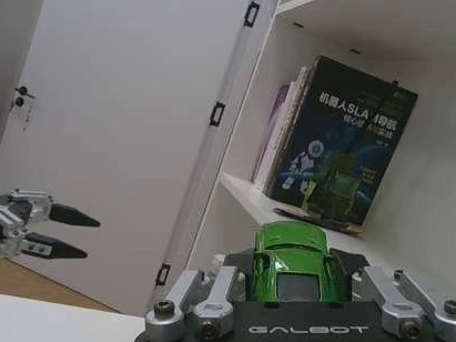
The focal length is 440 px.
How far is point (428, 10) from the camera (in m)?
0.555
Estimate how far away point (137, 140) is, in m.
2.293
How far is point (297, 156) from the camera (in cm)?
75.1
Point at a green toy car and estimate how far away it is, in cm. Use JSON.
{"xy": [295, 267], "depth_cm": 18.9}
